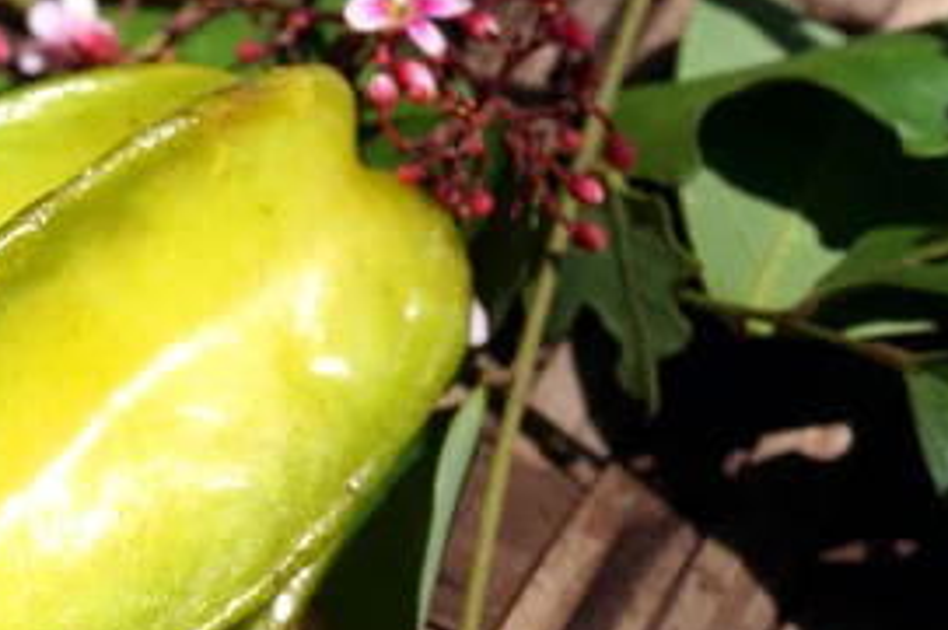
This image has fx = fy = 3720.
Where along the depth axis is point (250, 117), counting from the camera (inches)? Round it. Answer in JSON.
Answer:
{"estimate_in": 15}
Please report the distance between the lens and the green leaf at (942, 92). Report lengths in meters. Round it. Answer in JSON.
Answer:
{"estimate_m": 0.41}
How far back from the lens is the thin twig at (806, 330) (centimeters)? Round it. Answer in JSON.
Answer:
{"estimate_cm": 40}
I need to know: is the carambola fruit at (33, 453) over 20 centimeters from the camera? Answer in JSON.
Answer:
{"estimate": true}
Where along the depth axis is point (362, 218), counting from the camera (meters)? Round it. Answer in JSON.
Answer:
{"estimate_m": 0.39}
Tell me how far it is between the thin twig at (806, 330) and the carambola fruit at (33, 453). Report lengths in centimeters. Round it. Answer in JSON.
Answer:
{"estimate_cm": 9}
